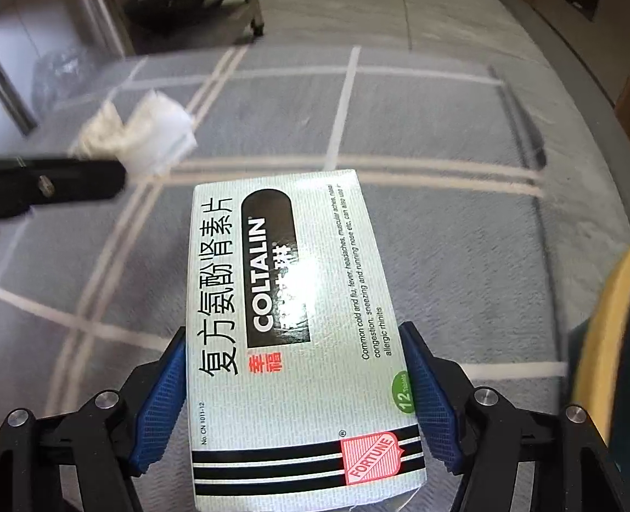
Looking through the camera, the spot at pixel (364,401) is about 92 millimeters away.
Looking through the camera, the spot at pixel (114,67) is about 318 millimeters away.
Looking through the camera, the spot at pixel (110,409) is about 66 millimeters away.
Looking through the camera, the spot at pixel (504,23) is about 847 millimeters away.
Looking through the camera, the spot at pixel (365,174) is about 202 millimeters away.
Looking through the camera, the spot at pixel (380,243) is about 176 millimeters away.
